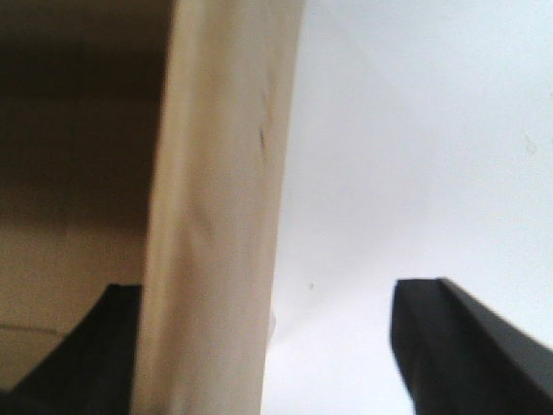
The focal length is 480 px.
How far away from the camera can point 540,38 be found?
0.33 meters

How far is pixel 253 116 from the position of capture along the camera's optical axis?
12.5 centimetres

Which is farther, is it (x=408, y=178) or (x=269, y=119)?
(x=408, y=178)

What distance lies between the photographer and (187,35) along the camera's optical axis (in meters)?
0.14

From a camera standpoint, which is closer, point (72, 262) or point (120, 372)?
point (120, 372)

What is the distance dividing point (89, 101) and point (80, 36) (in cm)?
4.8

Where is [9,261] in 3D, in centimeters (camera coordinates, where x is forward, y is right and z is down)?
(32.4, -17.7, 3.6)

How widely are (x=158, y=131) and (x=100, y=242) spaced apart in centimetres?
8.3

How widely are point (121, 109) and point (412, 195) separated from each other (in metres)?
0.21

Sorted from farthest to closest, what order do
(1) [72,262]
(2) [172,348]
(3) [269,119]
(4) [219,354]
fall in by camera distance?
1. (1) [72,262]
2. (3) [269,119]
3. (4) [219,354]
4. (2) [172,348]

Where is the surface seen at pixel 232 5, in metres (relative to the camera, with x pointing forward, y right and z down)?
(0.103, -0.009, -0.044)

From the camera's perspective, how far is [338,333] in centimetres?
33.3

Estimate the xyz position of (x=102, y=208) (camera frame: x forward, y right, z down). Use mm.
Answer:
(323, -116, 1)

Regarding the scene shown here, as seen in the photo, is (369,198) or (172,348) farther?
(369,198)

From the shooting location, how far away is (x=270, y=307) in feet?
0.96

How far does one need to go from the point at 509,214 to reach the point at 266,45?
0.813 feet

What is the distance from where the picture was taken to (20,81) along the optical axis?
337 millimetres

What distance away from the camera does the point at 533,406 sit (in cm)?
7.2

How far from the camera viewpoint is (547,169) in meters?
0.33

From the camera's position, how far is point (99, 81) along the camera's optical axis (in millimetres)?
332

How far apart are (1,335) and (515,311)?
0.34 meters

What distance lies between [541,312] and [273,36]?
27.3 cm

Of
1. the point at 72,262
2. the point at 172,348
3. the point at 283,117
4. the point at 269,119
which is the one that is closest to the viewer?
the point at 172,348
